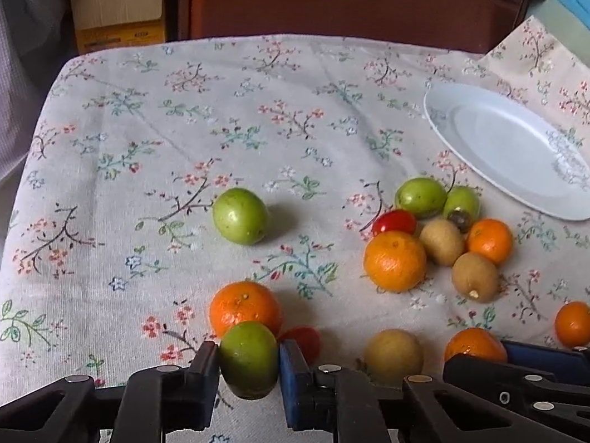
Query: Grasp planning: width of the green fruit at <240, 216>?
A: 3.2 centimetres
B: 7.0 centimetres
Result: A
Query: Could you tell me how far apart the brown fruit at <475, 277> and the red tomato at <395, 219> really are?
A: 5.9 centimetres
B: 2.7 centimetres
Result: A
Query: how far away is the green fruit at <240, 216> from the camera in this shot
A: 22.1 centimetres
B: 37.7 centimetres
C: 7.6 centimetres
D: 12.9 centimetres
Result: A
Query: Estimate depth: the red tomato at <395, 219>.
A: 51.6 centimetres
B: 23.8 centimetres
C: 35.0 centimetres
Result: B
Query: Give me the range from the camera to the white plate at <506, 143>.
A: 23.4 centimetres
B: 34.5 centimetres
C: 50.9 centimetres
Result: B
